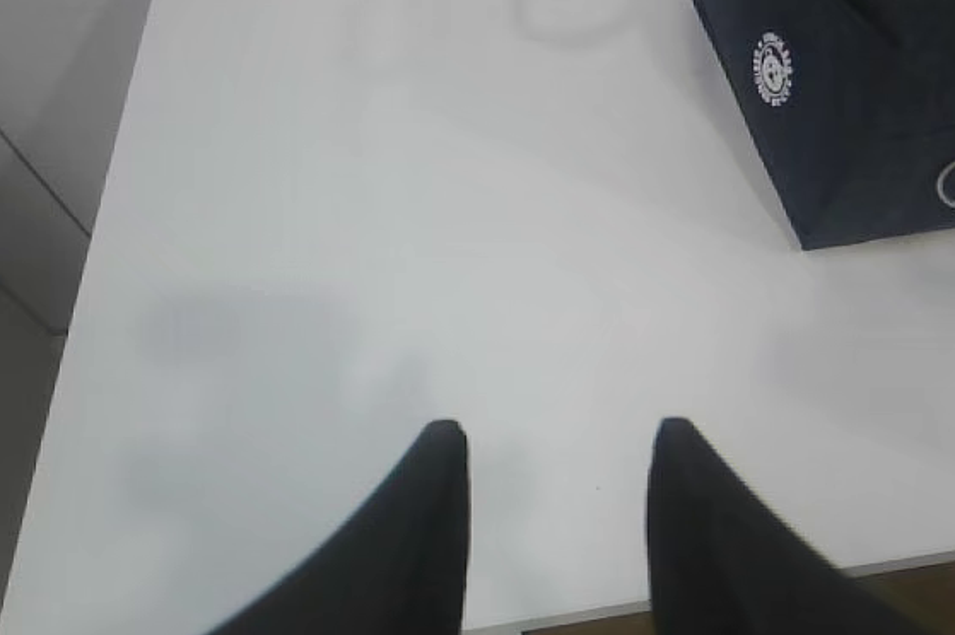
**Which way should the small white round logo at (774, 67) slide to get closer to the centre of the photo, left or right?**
Left.

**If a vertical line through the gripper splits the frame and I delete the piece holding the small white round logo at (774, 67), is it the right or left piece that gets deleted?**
Right.

